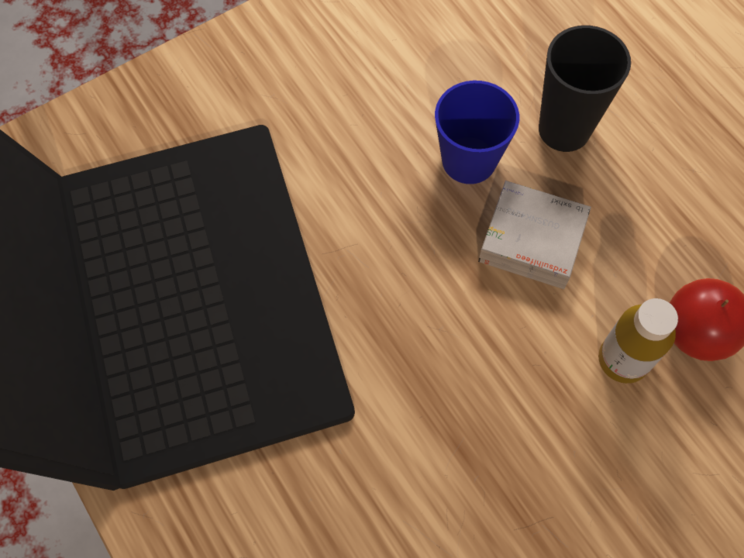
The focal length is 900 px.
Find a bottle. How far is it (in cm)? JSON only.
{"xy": [638, 341], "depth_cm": 70.0}
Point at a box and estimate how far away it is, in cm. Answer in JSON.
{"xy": [535, 235], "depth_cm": 79.8}
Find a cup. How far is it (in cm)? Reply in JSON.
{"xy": [582, 70], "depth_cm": 83.0}
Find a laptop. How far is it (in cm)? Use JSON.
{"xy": [157, 314], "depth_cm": 78.6}
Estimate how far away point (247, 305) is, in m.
0.79
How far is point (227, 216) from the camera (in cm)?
82.5
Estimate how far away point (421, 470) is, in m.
0.74
